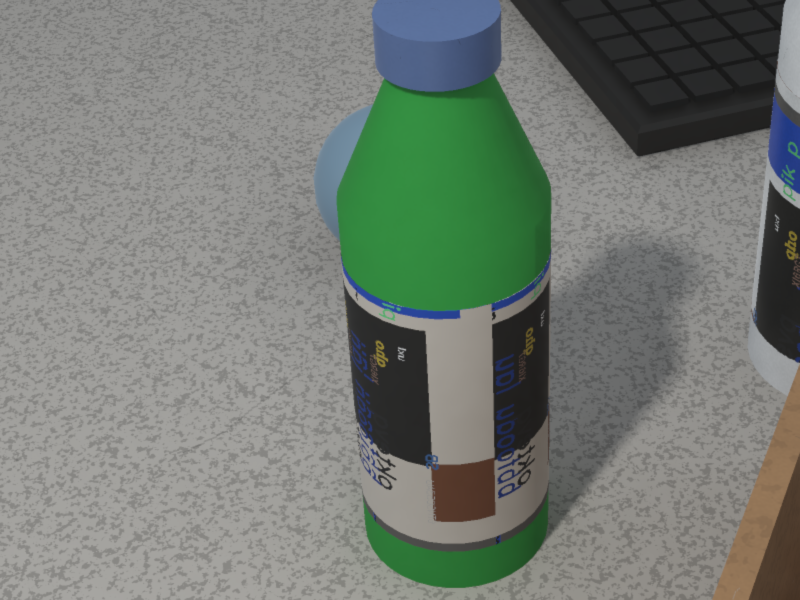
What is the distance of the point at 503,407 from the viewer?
419 millimetres

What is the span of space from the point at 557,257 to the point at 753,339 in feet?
0.278

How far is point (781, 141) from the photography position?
471 mm

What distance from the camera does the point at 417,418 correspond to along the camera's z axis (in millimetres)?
419

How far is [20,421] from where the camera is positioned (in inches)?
20.56

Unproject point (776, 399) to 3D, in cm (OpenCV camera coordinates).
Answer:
(12.0, 3.2, 51.3)

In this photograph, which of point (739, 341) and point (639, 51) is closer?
point (739, 341)

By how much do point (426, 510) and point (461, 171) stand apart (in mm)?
106

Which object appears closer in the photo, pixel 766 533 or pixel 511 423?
pixel 766 533

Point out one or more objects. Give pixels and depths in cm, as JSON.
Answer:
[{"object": "bottle", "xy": [448, 302], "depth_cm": 39.4}]

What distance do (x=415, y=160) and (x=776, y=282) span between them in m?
0.163

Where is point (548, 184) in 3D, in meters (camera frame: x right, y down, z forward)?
(0.037, -0.029, 0.404)

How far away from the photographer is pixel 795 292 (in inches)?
19.28

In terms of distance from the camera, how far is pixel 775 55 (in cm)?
65.2

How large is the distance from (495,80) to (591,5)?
12.55 inches

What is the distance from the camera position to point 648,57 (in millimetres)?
653

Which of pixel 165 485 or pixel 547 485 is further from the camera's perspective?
pixel 165 485

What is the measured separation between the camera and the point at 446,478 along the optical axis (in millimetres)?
430
